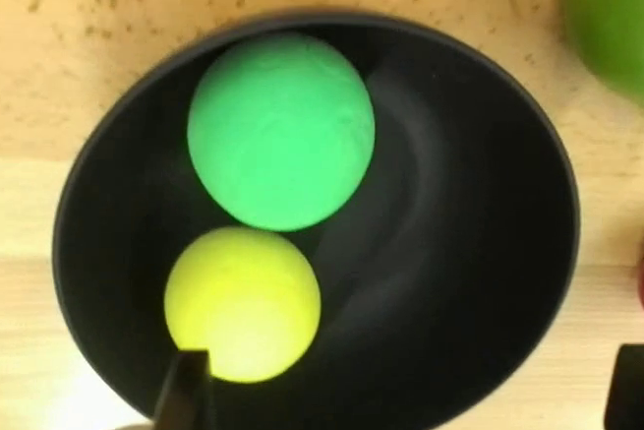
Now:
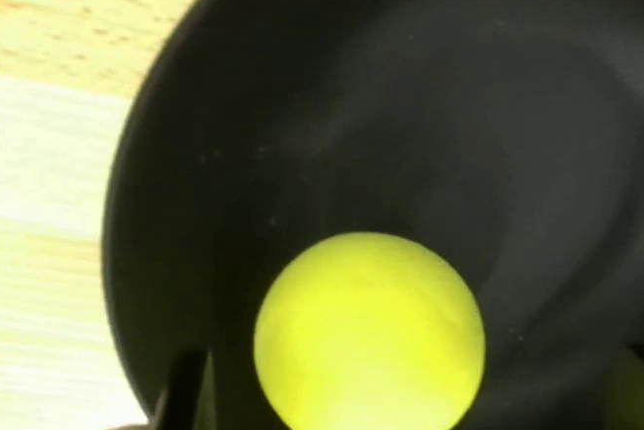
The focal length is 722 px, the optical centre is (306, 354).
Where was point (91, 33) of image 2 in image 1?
[12, 121]
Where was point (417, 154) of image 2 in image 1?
hidden
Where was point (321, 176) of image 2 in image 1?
[195, 193]
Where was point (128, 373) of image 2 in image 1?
[89, 358]
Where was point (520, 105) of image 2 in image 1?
hidden
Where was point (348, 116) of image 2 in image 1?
hidden
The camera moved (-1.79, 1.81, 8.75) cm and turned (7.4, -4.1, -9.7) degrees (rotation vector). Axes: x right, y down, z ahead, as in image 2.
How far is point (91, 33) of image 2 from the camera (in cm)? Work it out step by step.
In image 1: (12, 121)
Lens distortion: small
Corrected for the turn = (12, 121) rotated by (-7.4, 4.1, 9.7) degrees = (112, 186)
Parallax in y = 186 - 33 = 153 px
Pixels from centre = 186 - 354 = -168 px
Depth = (focal length · move down - pixels from centre · move ahead) / parallax = (722 · 1.81 - (-168) · 8.75) / 153 = (1306.82 - (-1470)) / 153 = 2776.82 / 153 = 18.1 cm
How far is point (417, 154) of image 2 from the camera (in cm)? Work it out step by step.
In image 1: hidden, so can't triangulate
Estimated depth ≈ 18.8 cm
